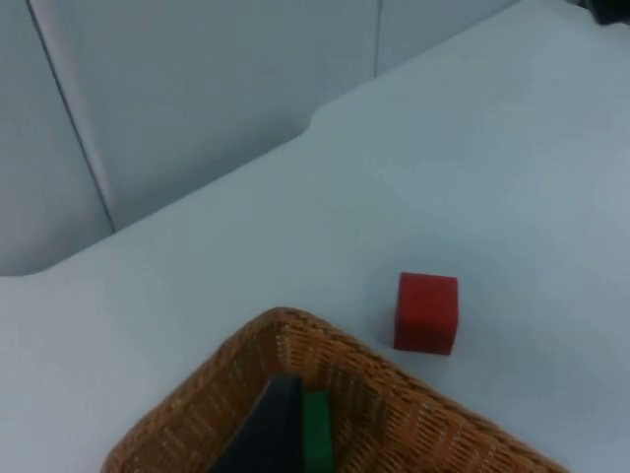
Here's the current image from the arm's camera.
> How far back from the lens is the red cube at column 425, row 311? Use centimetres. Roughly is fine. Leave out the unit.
49
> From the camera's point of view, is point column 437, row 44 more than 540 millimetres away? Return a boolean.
True
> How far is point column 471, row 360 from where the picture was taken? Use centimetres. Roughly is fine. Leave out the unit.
52
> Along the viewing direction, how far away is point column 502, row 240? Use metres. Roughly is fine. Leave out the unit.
0.62
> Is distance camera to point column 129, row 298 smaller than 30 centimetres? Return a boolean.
False
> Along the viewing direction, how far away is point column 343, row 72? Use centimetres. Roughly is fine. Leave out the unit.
79
